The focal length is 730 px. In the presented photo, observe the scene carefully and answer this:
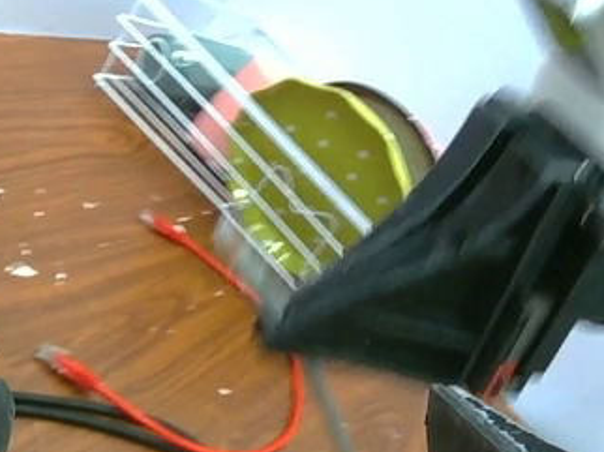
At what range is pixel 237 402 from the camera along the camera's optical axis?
0.543m

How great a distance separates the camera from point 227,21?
95.1cm

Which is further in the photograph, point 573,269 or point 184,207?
point 184,207

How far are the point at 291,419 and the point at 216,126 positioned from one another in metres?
0.294

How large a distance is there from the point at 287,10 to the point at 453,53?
0.736 feet

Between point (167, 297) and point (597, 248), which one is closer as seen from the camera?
point (597, 248)

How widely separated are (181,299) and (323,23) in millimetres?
486

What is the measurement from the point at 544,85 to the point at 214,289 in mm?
410

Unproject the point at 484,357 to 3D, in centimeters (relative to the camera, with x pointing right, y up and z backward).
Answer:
(6.7, -4.9, -27.1)

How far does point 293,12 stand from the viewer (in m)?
0.955

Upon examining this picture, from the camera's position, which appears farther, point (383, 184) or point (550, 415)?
point (550, 415)

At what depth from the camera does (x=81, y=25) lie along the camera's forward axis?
0.804m

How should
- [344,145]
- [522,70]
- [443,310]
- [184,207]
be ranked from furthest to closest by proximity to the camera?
[522,70] → [184,207] → [344,145] → [443,310]

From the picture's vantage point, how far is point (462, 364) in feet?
0.912

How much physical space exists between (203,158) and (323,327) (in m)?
0.503

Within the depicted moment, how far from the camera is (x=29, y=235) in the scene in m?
0.530

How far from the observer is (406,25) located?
894mm

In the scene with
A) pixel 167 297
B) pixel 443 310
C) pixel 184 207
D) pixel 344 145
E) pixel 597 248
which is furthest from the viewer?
pixel 184 207

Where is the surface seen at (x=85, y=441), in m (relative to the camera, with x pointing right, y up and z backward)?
(-0.132, -0.131, -0.429)

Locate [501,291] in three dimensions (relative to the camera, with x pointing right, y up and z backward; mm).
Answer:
(70, -23, -261)

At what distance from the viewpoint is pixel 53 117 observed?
66.2 cm

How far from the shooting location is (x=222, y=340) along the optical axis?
0.584 metres

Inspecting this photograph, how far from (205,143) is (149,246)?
13.7cm
